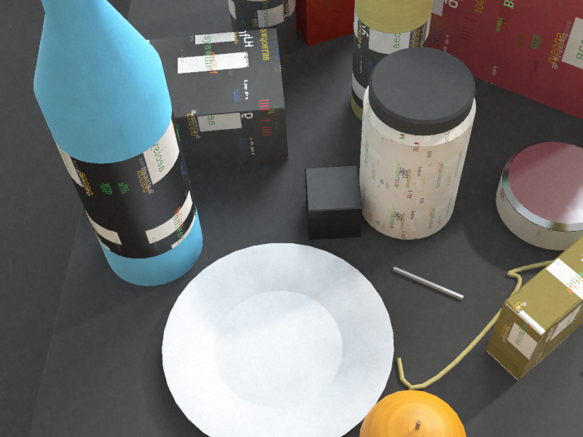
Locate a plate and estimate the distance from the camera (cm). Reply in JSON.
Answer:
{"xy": [278, 344], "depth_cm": 56.7}

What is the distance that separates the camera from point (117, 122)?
1.488 ft

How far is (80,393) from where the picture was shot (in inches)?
21.91

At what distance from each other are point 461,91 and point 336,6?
23.5 cm

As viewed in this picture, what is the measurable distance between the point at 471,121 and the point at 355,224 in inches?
4.94

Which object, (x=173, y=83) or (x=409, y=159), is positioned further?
(x=173, y=83)

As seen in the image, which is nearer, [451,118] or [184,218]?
[451,118]

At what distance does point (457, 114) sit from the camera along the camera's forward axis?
50.8 cm

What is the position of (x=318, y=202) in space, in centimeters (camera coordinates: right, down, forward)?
(2.0, -1.2, 59.1)

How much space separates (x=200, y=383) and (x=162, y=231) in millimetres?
108

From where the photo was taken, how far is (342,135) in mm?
680

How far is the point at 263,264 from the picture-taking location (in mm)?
596

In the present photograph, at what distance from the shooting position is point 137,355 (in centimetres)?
57.1

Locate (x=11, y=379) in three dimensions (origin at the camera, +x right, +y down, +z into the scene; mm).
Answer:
(-490, 282, 1392)

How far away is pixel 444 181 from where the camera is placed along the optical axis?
55.8 centimetres

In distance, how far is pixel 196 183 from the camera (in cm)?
65.7

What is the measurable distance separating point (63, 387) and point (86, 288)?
3.11 inches

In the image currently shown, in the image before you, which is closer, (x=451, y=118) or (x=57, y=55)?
(x=57, y=55)
